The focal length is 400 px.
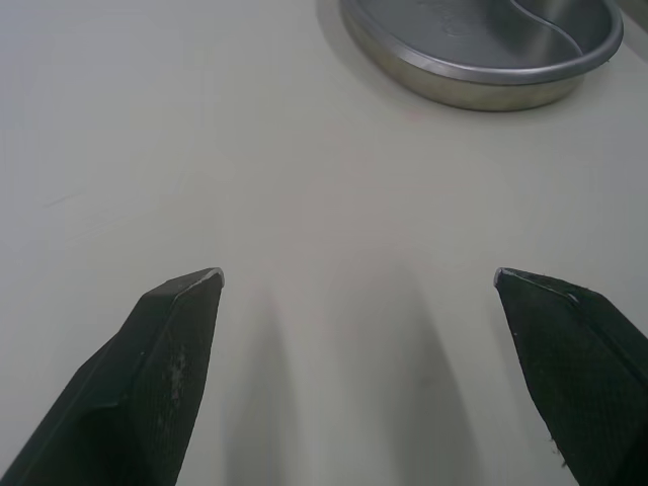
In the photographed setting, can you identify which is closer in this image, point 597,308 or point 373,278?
point 597,308

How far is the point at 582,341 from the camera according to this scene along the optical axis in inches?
2.73

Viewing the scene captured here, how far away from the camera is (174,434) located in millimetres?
68

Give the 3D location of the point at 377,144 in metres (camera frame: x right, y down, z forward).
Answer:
(0.022, -0.043, 0.171)

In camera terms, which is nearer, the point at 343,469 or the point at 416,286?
the point at 343,469

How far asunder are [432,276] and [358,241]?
0.029 metres

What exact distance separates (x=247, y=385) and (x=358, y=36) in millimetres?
171

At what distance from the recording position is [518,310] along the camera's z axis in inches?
3.60

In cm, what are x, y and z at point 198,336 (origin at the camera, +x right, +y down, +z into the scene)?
(-2.7, 1.9, 8.3)

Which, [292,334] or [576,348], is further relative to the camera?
[292,334]

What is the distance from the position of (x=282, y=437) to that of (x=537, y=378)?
0.070 metres

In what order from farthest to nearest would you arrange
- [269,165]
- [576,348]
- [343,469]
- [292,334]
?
1. [269,165]
2. [292,334]
3. [343,469]
4. [576,348]

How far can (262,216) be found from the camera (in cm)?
15.3

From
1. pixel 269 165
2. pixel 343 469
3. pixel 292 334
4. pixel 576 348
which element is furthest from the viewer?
pixel 269 165

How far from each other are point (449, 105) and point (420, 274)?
0.090m

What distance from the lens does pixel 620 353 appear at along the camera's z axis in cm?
6.2

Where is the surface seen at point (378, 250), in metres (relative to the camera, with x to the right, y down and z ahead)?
(0.018, 0.002, 0.143)

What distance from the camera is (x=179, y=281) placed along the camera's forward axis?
0.087 meters

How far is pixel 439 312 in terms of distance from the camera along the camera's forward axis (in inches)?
5.10

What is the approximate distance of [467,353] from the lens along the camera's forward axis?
4.79 inches

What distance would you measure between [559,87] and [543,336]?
0.423 feet

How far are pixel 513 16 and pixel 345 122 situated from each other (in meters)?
0.126

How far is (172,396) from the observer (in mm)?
68
